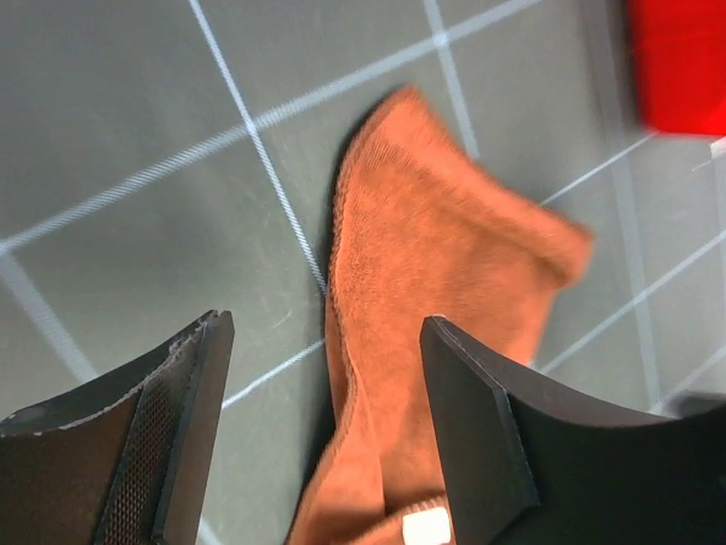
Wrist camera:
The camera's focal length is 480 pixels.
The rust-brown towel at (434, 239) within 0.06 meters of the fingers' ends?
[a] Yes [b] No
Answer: [b] No
